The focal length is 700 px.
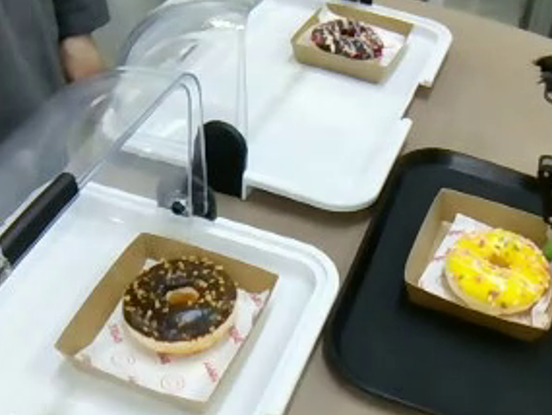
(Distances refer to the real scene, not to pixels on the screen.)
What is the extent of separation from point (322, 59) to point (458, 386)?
480mm

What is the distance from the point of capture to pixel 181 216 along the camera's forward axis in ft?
2.066

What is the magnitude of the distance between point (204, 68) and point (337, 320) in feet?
0.781

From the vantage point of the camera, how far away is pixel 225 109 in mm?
663

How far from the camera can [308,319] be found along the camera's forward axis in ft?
1.829

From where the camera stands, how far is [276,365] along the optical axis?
1.738ft

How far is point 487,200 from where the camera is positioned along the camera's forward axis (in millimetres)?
728

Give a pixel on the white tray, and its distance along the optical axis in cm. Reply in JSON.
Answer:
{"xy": [270, 332], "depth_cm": 55.7}

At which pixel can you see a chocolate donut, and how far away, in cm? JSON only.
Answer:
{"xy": [177, 299], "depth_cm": 55.3}

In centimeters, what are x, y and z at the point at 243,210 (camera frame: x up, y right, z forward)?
(-0.2, -3.2, 68.5)

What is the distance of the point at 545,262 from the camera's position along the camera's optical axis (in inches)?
23.76

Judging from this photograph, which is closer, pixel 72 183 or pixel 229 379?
pixel 72 183

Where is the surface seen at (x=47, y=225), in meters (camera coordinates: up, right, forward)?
(-0.008, -0.124, 0.368)

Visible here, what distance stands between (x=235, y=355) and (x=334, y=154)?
0.287 metres

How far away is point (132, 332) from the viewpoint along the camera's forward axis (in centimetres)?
52.5

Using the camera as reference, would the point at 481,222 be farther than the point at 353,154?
No

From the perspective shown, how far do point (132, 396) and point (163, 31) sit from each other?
30.3cm

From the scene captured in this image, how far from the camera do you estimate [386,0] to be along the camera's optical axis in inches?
43.22

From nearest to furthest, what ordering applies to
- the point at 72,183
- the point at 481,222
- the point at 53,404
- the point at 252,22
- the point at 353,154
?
the point at 72,183
the point at 53,404
the point at 481,222
the point at 353,154
the point at 252,22
